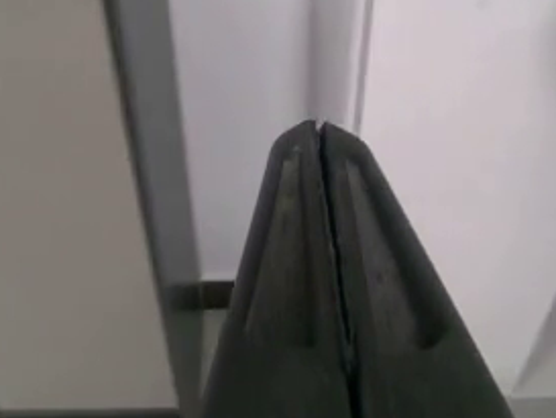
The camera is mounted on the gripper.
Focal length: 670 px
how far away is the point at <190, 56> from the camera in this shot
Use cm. 80.7
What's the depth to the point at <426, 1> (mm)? 475
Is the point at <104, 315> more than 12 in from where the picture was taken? yes
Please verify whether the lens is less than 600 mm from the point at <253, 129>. no
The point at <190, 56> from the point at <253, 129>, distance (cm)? 13.8
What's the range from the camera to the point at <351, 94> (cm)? 53.3
